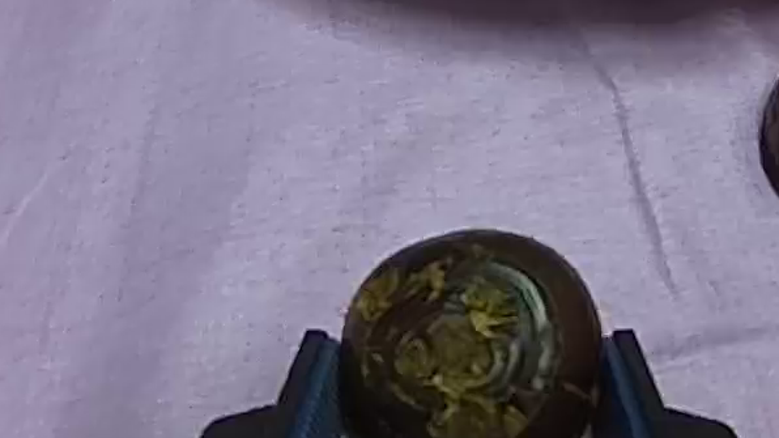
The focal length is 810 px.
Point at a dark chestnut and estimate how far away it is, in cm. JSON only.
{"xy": [469, 366], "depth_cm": 10.5}
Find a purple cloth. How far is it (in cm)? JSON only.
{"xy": [9, 128], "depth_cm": 16.2}
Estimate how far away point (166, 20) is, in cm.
18.2
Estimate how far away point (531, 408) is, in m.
0.104
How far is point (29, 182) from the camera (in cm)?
15.2
